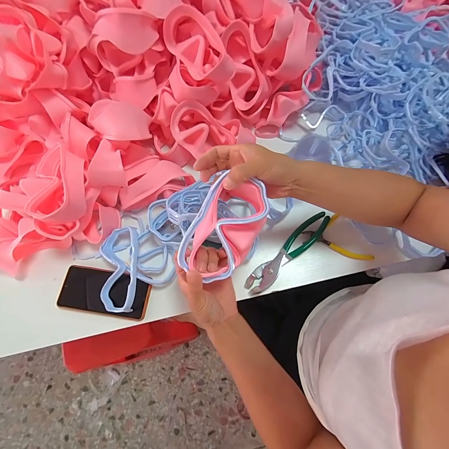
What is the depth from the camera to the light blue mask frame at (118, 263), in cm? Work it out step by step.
Opposite edges: (119, 228), (118, 313)
Actual size parallel to the image plane ≈ 15.0 cm
Size in pixels = √((119 − 118)² + (313 − 228)²) = 85 px
Focal length ≈ 240 px
Depth = focal length × actual size ÷ size in pixels = 240 × 15.0 ÷ 85 = 42.4 cm
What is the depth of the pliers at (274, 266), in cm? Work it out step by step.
Opposite edges: (249, 293), (328, 215)
Actual size parallel to the image plane ≈ 20.5 cm
Size in pixels = √((328 − 249)² + (293 − 215)²) = 111 px
Depth = focal length × actual size ÷ size in pixels = 240 × 20.5 ÷ 111 = 44.3 cm
